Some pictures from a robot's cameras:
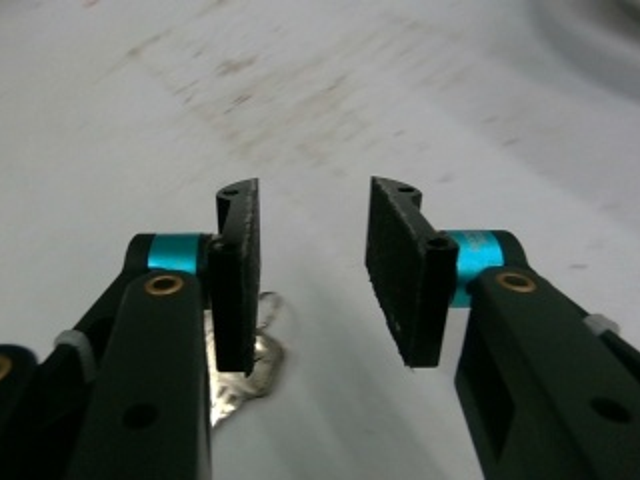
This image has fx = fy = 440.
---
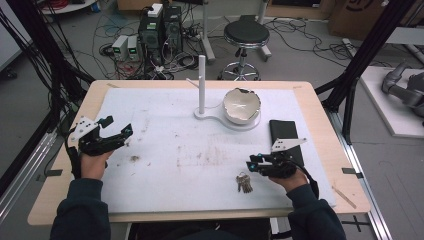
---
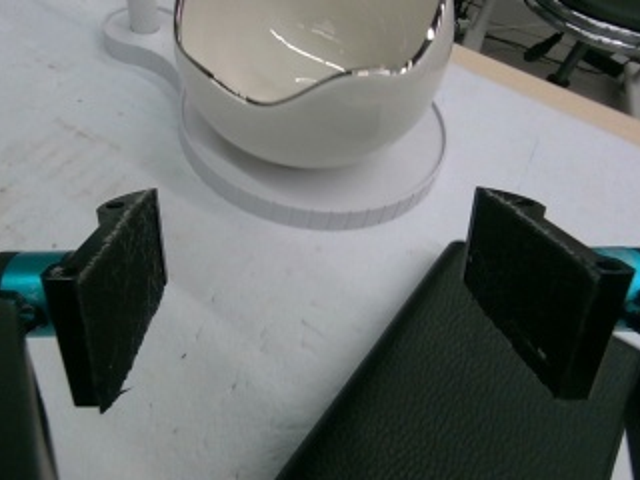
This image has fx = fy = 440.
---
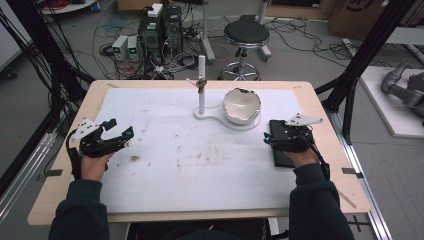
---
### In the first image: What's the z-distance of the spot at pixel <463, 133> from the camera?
19.0 cm

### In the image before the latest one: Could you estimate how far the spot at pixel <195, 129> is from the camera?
24.6 cm

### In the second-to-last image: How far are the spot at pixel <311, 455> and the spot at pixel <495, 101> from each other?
29.2 cm

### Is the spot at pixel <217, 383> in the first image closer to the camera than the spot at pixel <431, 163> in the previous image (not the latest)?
yes

